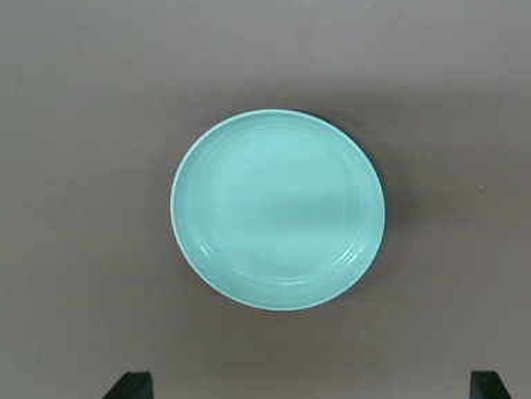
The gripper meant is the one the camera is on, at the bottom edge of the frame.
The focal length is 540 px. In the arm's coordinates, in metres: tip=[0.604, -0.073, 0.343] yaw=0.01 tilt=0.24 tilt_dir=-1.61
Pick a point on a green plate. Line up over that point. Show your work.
Green plate: pixel (277, 209)
Spot straight below the gripper: (338, 131)
Error right in the image ≈ -0.061 m
Error up in the image ≈ -0.079 m
Image right, in the arm's axes = (cos(yaw), sin(yaw)) = (cos(0.01), sin(0.01)) = (1.000, 0.010)
Image up, in the arm's axes = (-sin(yaw), cos(yaw)) = (-0.010, 1.000)
Move = error right · image right + error up · image up = -0.061 · (1.000, 0.010) + (-0.079) · (-0.010, 1.000) = (-0.060, -0.080) m
Goal = tip + move = (0.604, -0.073) + (-0.060, -0.080) = (0.544, -0.153) m
Distance to move = √((-0.060)² + (-0.080)²) = 0.100 m
Lined up already (within 0.02 m)? 0.100 ≥ 0.02, so no
